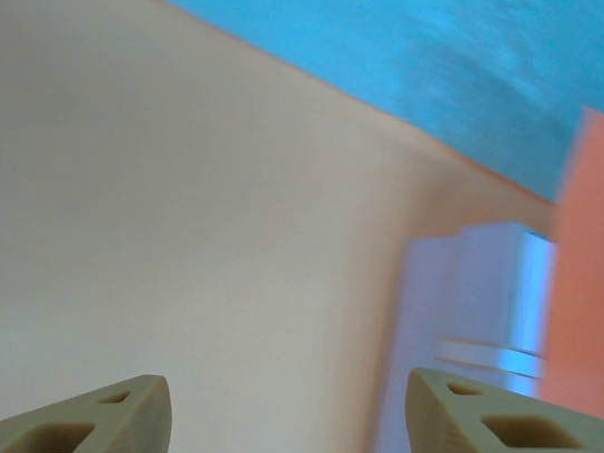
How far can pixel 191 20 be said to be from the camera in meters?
0.19

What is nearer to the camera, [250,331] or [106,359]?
[106,359]

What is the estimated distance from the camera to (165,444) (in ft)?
0.30

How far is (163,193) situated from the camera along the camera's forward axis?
6.94 inches

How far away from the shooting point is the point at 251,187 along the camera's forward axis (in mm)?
197

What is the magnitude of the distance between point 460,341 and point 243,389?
0.314 ft

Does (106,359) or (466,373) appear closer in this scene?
(106,359)

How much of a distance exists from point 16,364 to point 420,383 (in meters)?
0.14

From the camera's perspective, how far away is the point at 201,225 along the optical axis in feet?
0.60

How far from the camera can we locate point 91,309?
159 millimetres

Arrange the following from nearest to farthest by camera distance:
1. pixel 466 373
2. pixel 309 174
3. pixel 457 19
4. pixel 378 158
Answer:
1. pixel 466 373
2. pixel 309 174
3. pixel 378 158
4. pixel 457 19

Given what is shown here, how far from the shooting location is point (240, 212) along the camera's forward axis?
0.19 m

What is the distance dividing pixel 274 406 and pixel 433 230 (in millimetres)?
132

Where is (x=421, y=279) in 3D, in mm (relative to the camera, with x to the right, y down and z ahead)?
(60, 27, 222)

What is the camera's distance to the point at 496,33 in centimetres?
30.0

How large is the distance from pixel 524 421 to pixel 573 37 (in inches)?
14.74

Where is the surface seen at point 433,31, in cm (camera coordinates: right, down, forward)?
(8.0, -11.9, 26.8)

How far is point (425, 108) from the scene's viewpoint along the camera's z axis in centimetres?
25.9

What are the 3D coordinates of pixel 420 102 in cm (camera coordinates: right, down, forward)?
(6.9, -7.2, 25.7)

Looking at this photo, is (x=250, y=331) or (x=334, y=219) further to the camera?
(x=334, y=219)

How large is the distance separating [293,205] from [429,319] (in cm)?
8.4

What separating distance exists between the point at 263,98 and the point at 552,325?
0.16m

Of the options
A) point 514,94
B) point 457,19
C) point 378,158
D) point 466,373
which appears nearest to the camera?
point 466,373
